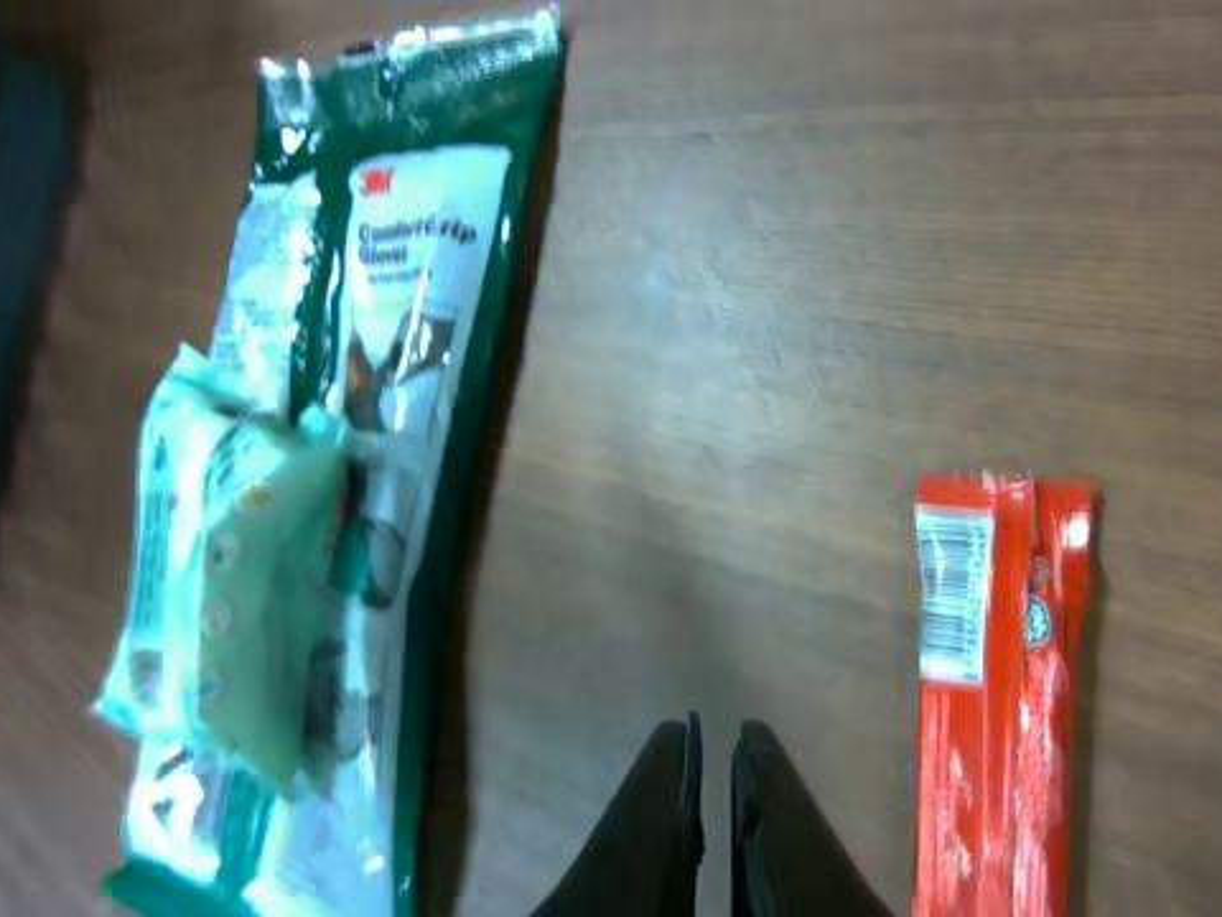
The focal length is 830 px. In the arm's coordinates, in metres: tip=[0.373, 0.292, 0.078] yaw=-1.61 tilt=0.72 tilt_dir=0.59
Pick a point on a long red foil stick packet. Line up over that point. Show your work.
Long red foil stick packet: pixel (1004, 523)
Where the gripper would land: (913, 671)
Gap right in the image ≈ 0.022 m
Gap up in the image ≈ 0.031 m
Image right, in the arm's axes = (cos(yaw), sin(yaw)) = (cos(-1.61), sin(-1.61)) = (-0.039, -0.999)
Image up, in the arm's axes = (-sin(yaw), cos(yaw)) = (0.999, -0.039)
Move = gap right × image right + gap up × image up = 0.022 × (-0.039, -0.999) + 0.031 × (0.999, -0.039) = (0.030, -0.023) m
Target = tip + move = (0.373, 0.292) + (0.030, -0.023) = (0.403, 0.269) m
Length of the move = √(0.030² + (-0.023)²) = 0.038 m
Lined up before moving (within 0.02 m)? 0.038 ≥ 0.02, so no
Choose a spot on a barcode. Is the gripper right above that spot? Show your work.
Barcode: pixel (953, 531)
Where the gripper would land: (913, 671)
Gap right in the image ≈ 0.012 m
Gap up in the image ≈ 0.029 m
Image right, in the arm's axes = (cos(yaw), sin(yaw)) = (cos(-1.61), sin(-1.61)) = (-0.039, -0.999)
Image up, in the arm's axes = (-sin(yaw), cos(yaw)) = (0.999, -0.039)
Move = gap right × image right + gap up × image up = 0.012 × (-0.039, -0.999) + 0.029 × (0.999, -0.039) = (0.029, -0.013) m
Target = tip + move = (0.373, 0.292) + (0.029, -0.013) = (0.402, 0.279) m
Length of the move = √(0.029² + (-0.013)²) = 0.032 m
Lined up (within 0.02 m)? 0.032 ≥ 0.02, so no
